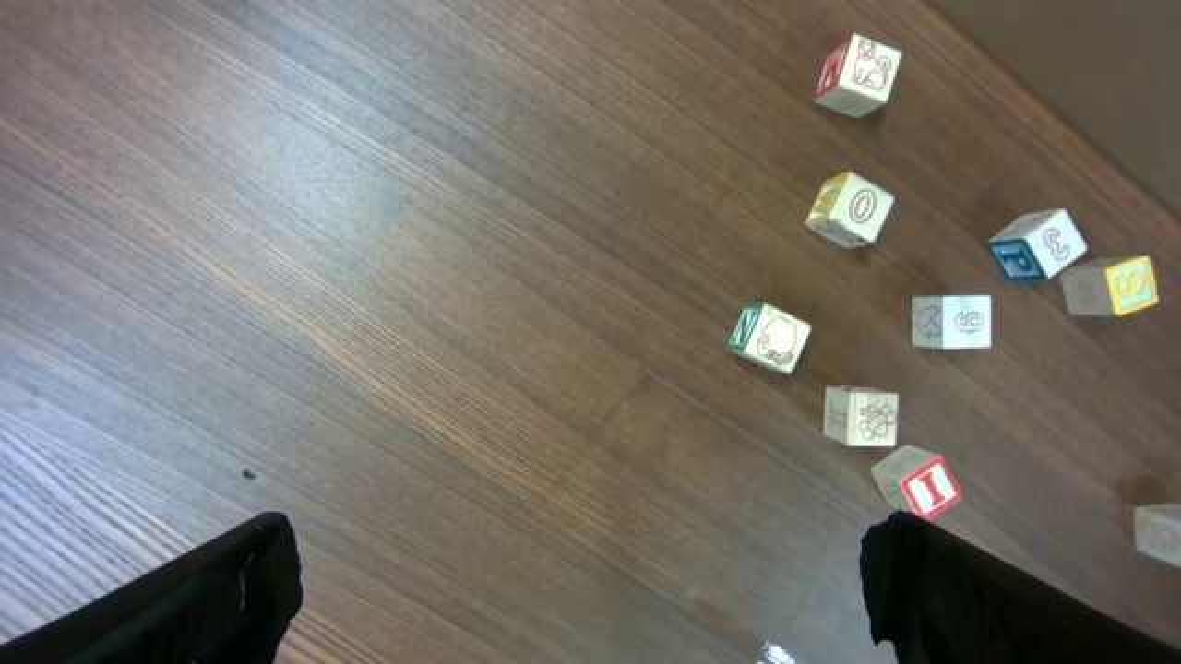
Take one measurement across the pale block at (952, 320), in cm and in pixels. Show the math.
True span: about 3.1 cm
Edge pixels: (952, 296), (952, 349)
Apparent span = 349 - 296 = 53 px
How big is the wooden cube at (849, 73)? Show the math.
True span: about 3.9 cm
Edge pixels: (826, 66), (892, 88)
Apparent span = sqrt((892 - 826)^2 + (88 - 66)^2) = 70 px
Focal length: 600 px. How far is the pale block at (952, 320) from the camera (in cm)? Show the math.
Depth = focal length * true span / apparent span = 600 * 3.1 / 53 = 35.1 cm
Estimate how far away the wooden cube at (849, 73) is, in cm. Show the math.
Depth = focal length * true span / apparent span = 600 * 3.9 / 70 = 33.4 cm
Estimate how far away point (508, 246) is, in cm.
34.0
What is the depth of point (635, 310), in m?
0.350
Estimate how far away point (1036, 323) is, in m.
0.379
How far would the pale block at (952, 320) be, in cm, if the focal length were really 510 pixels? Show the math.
Depth = focal length * true span / apparent span = 510 * 3.1 / 53 = 29.8 cm
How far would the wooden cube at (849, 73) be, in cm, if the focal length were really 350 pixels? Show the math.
Depth = focal length * true span / apparent span = 350 * 3.9 / 70 = 19.5 cm
